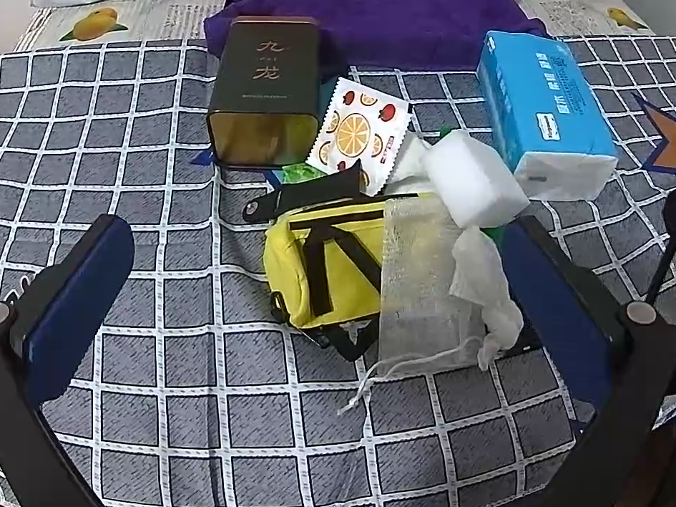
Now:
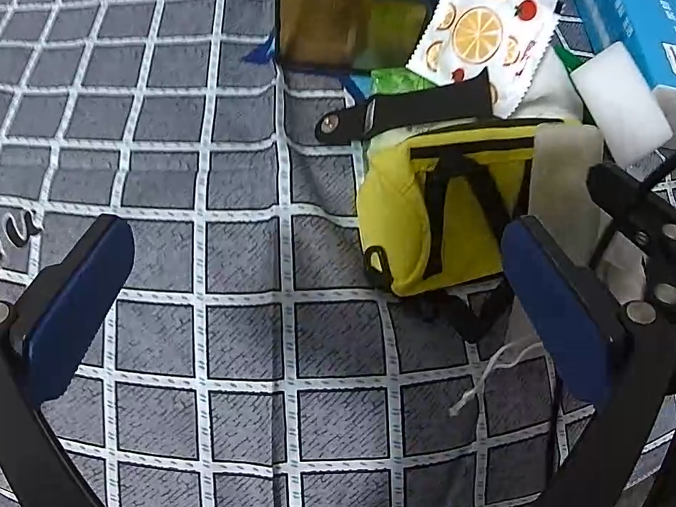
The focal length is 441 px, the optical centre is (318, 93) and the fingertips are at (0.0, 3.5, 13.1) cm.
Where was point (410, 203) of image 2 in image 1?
[290, 260]
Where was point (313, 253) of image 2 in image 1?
[235, 298]
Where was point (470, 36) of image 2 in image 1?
[348, 136]
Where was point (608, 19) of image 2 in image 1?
[497, 97]
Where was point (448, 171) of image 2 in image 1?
[320, 237]
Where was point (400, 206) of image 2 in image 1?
[285, 262]
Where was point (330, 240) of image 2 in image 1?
[247, 289]
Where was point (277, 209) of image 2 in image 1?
[211, 269]
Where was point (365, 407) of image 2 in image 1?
[274, 407]
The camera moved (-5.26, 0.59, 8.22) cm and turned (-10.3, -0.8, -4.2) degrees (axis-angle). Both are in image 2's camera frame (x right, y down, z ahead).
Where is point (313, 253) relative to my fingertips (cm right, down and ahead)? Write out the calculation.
In image 1: (235, 298)
Lens distortion: too large to triangulate
Estimated depth ≈ 18.5 cm
Right of the camera ≈ -0.2 cm
Down from the camera ≈ 7.0 cm
Offset = (right, down, depth) - fingertips = (-0.2, 7.0, 18.5) - (0.0, 3.5, 13.1) = (-0.2, 3.5, 5.4) cm
Between the fingers? no
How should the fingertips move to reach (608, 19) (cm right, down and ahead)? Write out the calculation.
In image 1: (497, 97)
Lens distortion: too large to triangulate
Estimated depth ≈ 26.9 cm
Right of the camera ≈ 21.2 cm
Down from the camera ≈ -5.4 cm
Offset = (right, down, depth) - fingertips = (21.2, -5.4, 26.9) - (0.0, 3.5, 13.1) = (21.2, -8.9, 13.8) cm
Between the fingers? no
